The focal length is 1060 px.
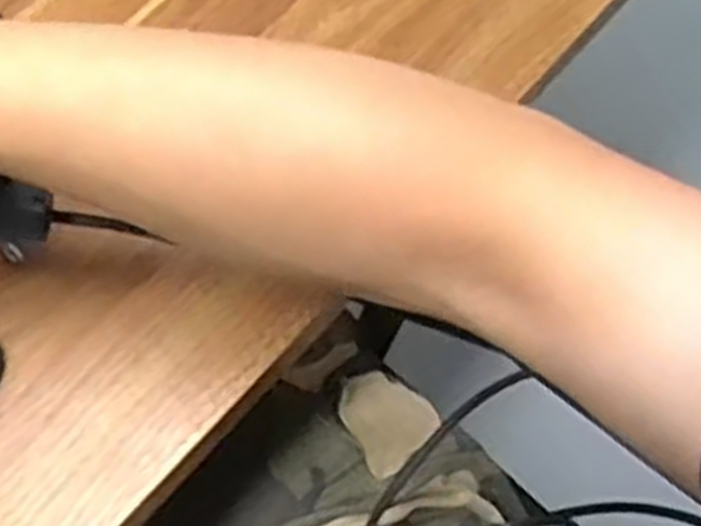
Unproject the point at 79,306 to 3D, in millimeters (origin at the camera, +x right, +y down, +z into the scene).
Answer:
(-123, 20, 473)

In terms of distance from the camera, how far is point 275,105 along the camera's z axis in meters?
0.30

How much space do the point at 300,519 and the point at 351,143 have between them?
342mm

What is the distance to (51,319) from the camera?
468 millimetres

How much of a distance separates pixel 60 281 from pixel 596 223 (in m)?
0.27

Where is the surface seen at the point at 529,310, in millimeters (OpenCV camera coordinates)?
(50, 13, 312)

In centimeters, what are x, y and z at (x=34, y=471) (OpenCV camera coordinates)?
(-13.3, 8.7, 44.1)

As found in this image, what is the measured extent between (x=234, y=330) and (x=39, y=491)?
4.21 inches

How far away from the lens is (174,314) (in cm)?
47.4

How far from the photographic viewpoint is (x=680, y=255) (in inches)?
11.61

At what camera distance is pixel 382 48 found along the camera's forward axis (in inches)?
21.47

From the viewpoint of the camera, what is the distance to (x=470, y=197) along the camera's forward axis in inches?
11.93

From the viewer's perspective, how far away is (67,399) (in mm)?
452

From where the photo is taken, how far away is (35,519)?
1.423ft

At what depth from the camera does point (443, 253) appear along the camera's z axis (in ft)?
1.03
